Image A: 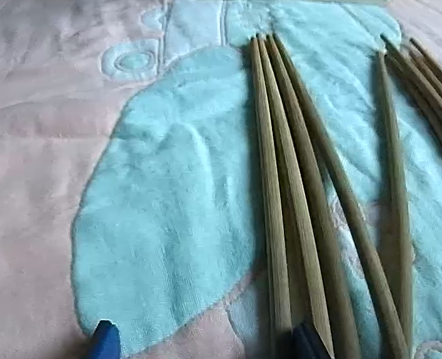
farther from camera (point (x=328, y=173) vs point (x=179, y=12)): point (x=179, y=12)
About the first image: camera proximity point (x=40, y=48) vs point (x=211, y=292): point (x=211, y=292)
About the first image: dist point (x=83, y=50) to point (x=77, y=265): 17.5 centimeters
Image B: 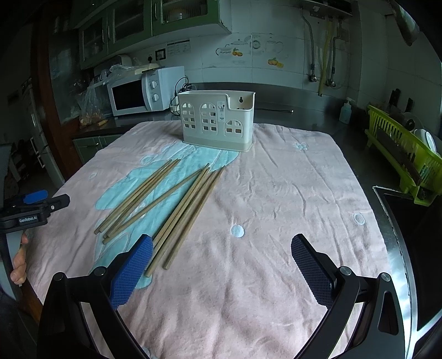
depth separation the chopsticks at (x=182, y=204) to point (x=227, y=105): 7.3 centimeters
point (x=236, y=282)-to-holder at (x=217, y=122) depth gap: 20.6 centimeters
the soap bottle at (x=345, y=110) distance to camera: 70.6 centimeters
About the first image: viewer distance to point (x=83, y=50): 25.3 centimeters
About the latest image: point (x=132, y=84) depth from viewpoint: 74.5 centimeters
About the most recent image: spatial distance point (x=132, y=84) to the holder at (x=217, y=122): 75.0 centimeters
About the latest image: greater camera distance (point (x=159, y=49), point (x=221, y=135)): point (x=159, y=49)
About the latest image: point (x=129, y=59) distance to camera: 84.7 centimeters
